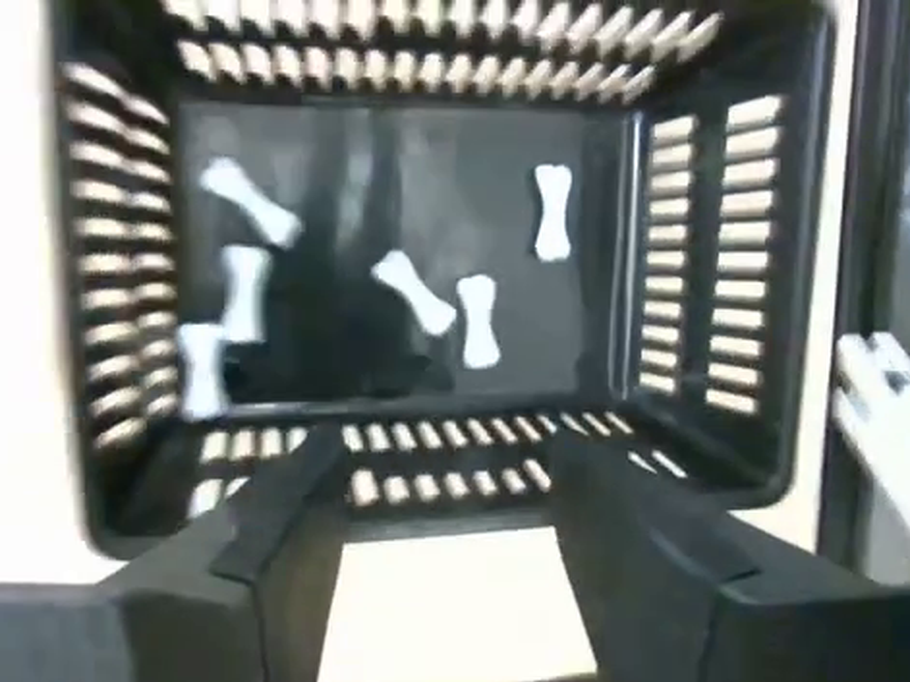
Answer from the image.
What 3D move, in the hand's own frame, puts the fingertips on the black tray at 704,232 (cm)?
right by 6.6 cm, then up by 3.0 cm, then forward by 6.0 cm
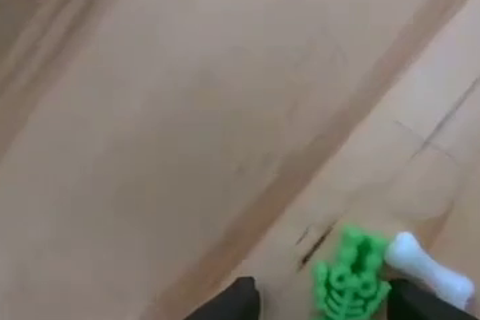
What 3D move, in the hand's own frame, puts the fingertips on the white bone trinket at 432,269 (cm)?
right by 2.6 cm, then up by 0.8 cm, then forward by 0.2 cm
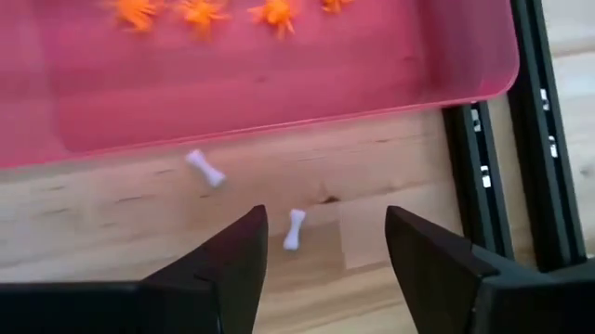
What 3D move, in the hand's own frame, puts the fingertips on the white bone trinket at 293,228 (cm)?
left by 1.7 cm, then down by 4.9 cm, then forward by 7.0 cm
